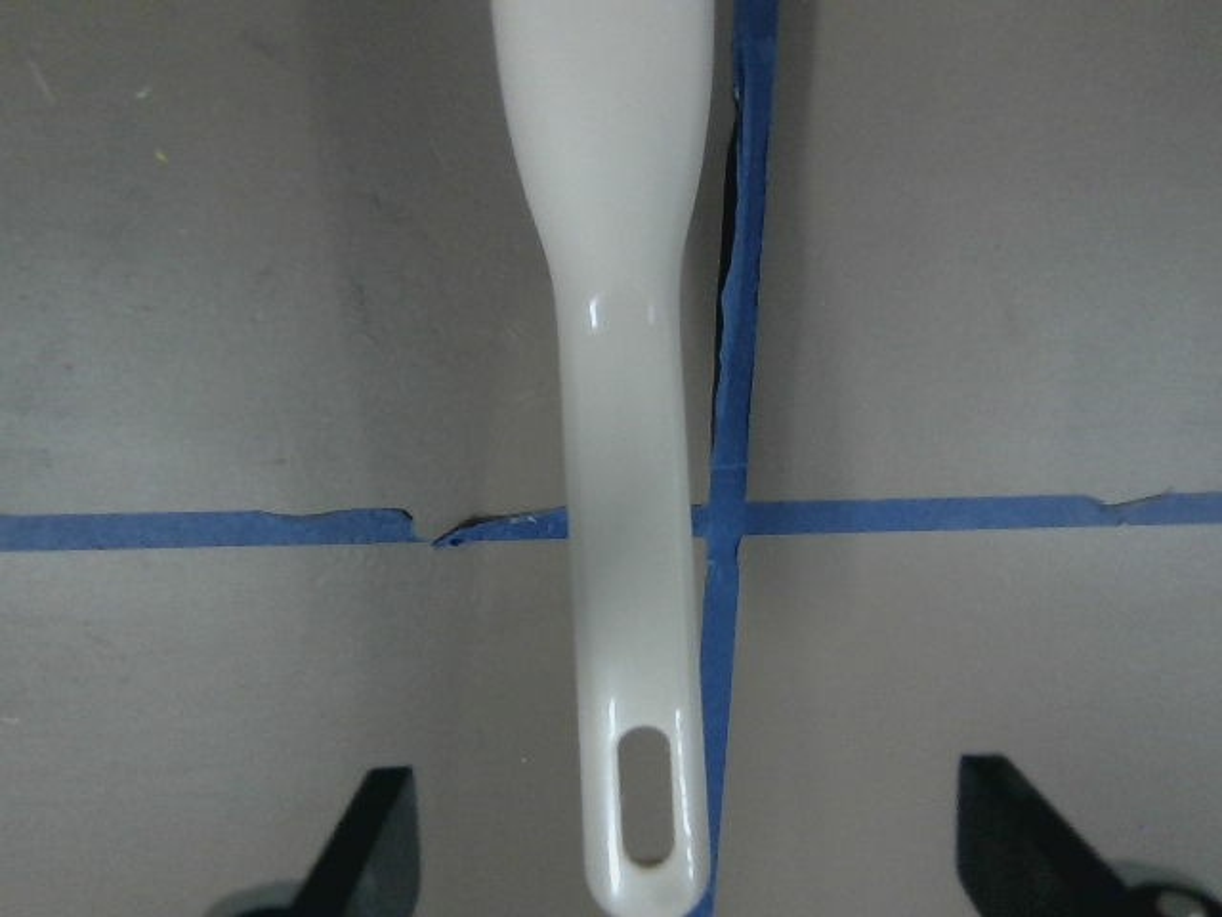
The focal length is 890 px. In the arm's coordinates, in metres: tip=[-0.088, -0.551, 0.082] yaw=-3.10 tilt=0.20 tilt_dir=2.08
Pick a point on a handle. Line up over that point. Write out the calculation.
Handle: pixel (604, 81)
Going straight down, the gripper lands at: (677, 766)
Offset right in the image: about -0.009 m
Offset up in the image: about 0.120 m
Image right, in the arm's axes = (cos(yaw), sin(yaw)) = (cos(-3.10), sin(-3.10)) = (-0.999, -0.042)
Image up, in the arm's axes = (-sin(yaw), cos(yaw)) = (0.042, -0.999)
Move = offset right * image right + offset up * image up = -0.009 * (-0.999, -0.042) + 0.120 * (0.042, -0.999) = (0.014, -0.120) m
Goal = tip + move = (-0.088, -0.551) + (0.014, -0.120) = (-0.074, -0.671) m
Distance to move = sqrt(0.014^2 + (-0.120)^2) = 0.121 m
Already lined up (within 0.02 m)? 0.121 >= 0.02, so no
